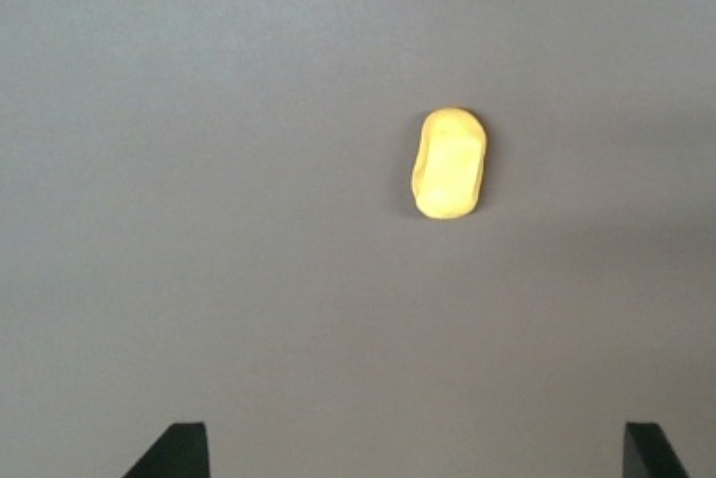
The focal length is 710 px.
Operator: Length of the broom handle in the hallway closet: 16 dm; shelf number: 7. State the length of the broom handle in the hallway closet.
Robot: The broom handle is 16 dm long.
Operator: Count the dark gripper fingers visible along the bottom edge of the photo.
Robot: There are two dark gripper fingers visible.
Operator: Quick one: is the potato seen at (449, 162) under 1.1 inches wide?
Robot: nope
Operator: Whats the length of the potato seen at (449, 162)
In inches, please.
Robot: 3.7 inches
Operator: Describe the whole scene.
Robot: A lumpy, rounded yellow object lies on a plain grey surface, above and to the right of the middle of the view. The dark tips of a gripper poke in at the bottom left and bottom right. The rest of the surface is empty.
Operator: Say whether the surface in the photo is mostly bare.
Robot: Yes, mostly bare.
